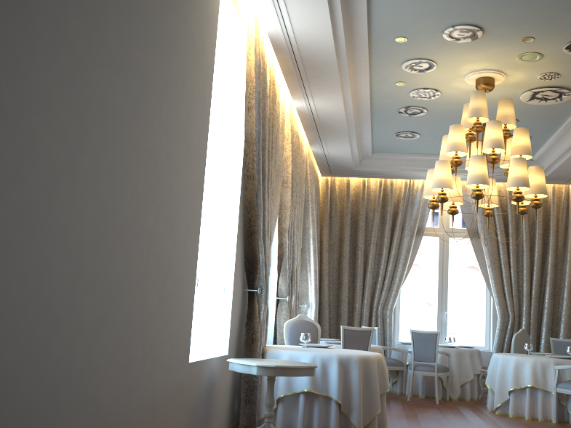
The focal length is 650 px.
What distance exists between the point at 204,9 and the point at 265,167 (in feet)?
7.30

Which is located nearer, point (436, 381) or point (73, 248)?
point (73, 248)

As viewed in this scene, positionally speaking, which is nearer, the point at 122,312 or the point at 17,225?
the point at 17,225

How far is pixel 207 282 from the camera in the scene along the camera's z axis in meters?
6.61

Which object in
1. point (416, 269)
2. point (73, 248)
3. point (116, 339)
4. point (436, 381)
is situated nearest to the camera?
point (73, 248)

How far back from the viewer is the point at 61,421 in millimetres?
3079

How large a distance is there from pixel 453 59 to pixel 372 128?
118 inches

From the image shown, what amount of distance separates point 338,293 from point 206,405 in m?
7.41

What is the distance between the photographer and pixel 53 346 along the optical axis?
298cm

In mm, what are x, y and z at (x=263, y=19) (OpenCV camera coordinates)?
(-214, -1923, 6373)

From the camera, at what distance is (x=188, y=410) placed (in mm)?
5173

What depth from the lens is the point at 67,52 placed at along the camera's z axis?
2.99m

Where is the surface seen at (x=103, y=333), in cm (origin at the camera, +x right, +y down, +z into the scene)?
(-98, 65, 351)

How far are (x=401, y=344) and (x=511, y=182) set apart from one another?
4.79 metres

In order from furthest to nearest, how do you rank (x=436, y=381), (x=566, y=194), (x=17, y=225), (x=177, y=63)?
(x=566, y=194)
(x=436, y=381)
(x=177, y=63)
(x=17, y=225)

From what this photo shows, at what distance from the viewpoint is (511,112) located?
7.90m

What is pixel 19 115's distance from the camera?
8.61 ft

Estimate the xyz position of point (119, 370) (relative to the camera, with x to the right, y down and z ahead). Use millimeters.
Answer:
(-959, 905, 3750)

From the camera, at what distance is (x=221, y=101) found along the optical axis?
6.92m

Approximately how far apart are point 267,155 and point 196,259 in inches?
85.2

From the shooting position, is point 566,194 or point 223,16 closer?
point 223,16

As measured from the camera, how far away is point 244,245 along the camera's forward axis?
6966 millimetres

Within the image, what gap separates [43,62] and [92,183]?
2.34 feet
